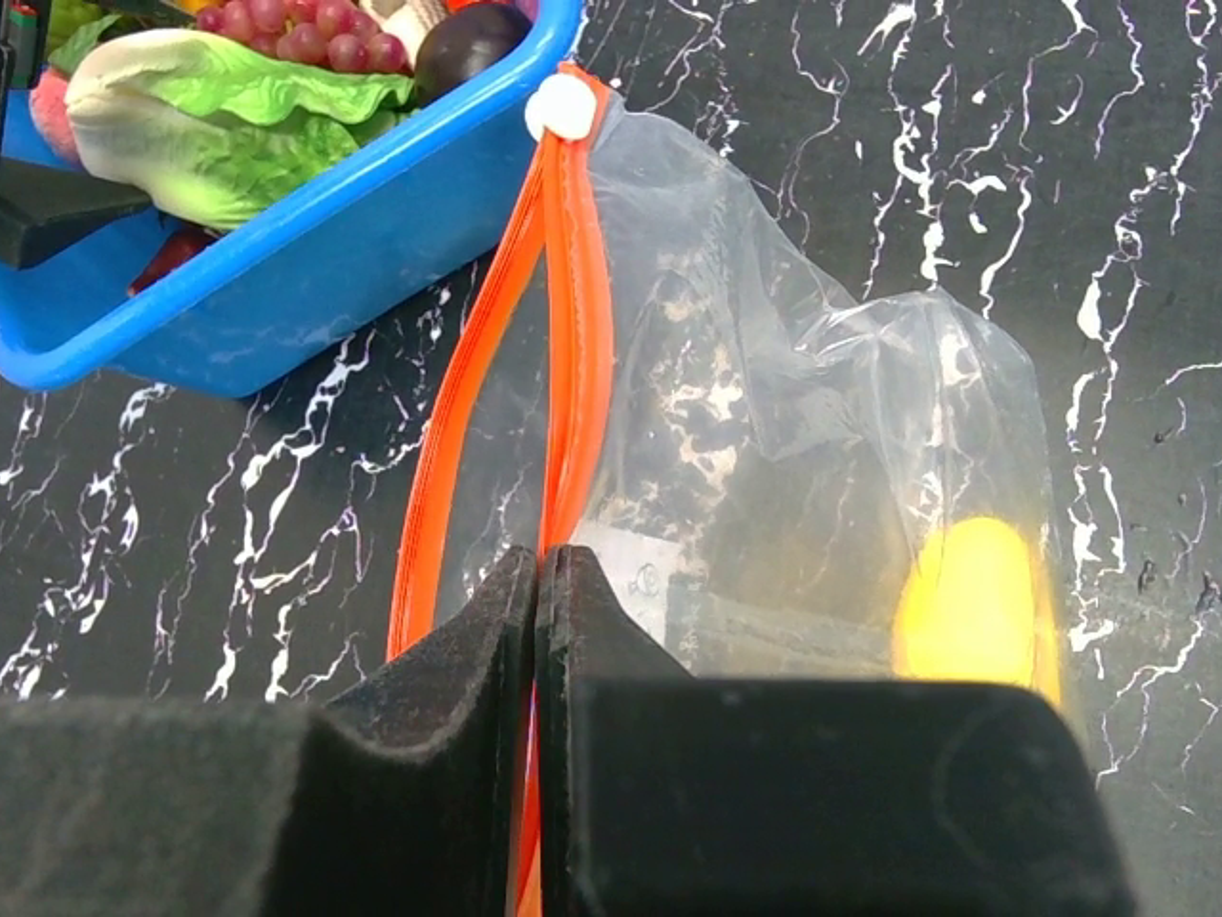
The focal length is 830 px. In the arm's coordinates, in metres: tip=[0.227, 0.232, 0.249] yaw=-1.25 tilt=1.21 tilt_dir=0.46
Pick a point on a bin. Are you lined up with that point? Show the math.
Bin: at (398, 214)
Spot straight below the gripper: (734, 653)
Error right in the picture ≈ -0.128 m
Error up in the picture ≈ 0.195 m
Picture right, in the arm's axes = (cos(yaw), sin(yaw)) = (cos(-1.25), sin(-1.25)) = (0.315, -0.949)
Picture up, in the arm's axes = (-sin(yaw), cos(yaw)) = (0.949, 0.315)
Move = error right × picture right + error up × picture up = -0.128 × (0.315, -0.949) + 0.195 × (0.949, 0.315) = (0.145, 0.183) m
Target = tip + move = (0.227, 0.232) + (0.145, 0.183) = (0.372, 0.415) m
Length of the move = √(0.145² + 0.183²) = 0.233 m
Lined up (within 0.02 m)? 0.233 ≥ 0.02, so no
